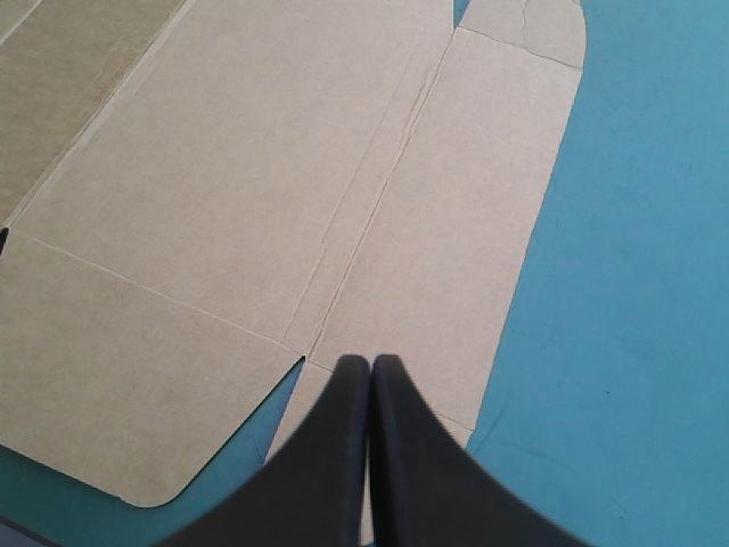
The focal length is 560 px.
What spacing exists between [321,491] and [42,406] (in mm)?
279

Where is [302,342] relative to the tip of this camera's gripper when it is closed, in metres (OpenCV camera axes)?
(-0.036, 0.022, 0.196)

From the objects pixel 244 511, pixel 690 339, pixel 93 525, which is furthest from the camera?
pixel 690 339

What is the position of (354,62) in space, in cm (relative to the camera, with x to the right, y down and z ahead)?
(-0.6, -13.2, 40.3)

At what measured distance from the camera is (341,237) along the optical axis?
34.7cm

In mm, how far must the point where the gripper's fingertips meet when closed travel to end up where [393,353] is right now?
200

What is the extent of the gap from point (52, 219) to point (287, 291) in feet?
0.476

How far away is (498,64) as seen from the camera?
1.358ft

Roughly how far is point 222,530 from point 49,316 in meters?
0.296

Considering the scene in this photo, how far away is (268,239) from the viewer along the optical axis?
34.2cm

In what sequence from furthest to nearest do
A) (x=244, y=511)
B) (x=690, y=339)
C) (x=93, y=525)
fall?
(x=690, y=339) > (x=93, y=525) > (x=244, y=511)

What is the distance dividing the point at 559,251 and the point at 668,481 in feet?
0.457

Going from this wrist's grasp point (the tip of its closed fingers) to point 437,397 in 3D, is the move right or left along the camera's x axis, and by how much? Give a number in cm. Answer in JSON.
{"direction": "right", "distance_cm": 4.0}

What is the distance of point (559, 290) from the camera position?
345 millimetres

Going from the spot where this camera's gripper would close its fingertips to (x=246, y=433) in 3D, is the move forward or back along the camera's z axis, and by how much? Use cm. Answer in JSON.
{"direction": "forward", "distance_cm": 17.4}

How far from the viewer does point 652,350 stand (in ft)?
1.099

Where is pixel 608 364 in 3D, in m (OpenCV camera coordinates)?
(0.143, 0.068, 0.329)

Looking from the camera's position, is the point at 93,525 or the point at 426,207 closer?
the point at 93,525

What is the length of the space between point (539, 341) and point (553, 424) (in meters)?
0.046

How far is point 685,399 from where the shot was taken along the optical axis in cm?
32.5

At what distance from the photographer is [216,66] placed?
0.391m

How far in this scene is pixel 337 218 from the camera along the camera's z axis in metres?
0.352

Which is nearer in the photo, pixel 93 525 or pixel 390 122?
pixel 93 525

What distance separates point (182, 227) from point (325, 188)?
0.090m

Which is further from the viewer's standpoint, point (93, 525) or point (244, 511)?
point (93, 525)

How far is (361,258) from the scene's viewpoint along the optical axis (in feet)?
1.122

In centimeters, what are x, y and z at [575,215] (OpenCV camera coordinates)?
(13.8, -2.0, 36.8)
